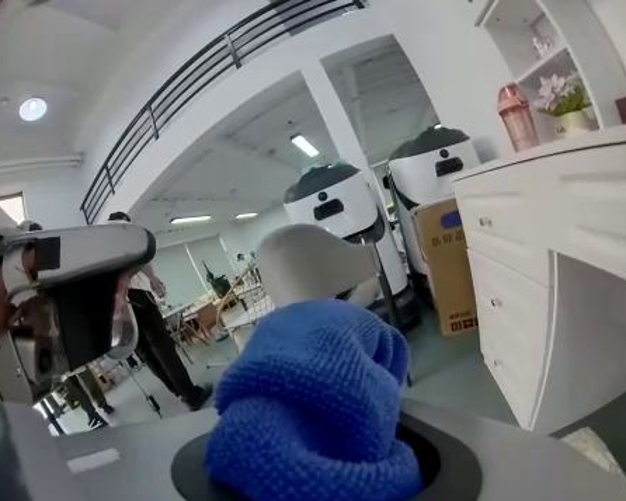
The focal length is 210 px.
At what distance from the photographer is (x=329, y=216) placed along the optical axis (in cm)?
119.4

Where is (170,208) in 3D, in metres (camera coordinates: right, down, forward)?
(-2.979, -0.960, 4.097)

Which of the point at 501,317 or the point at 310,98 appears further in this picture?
the point at 310,98

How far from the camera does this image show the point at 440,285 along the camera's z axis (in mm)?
898

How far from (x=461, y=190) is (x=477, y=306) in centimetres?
41.5

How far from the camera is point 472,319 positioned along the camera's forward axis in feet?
2.821

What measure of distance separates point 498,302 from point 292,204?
109.8 cm

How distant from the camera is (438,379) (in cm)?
70.1

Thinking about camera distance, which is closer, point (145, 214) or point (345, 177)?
point (345, 177)

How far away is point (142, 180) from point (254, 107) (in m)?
1.915

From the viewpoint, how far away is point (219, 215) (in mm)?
5211

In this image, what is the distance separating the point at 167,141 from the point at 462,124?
3175 mm

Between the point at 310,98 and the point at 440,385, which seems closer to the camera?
the point at 440,385

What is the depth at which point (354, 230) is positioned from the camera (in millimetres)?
1159

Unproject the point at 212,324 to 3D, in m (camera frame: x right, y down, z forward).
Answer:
(-1.516, 1.067, 2.896)

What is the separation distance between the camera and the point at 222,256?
5216 millimetres

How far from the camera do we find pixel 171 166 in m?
2.565
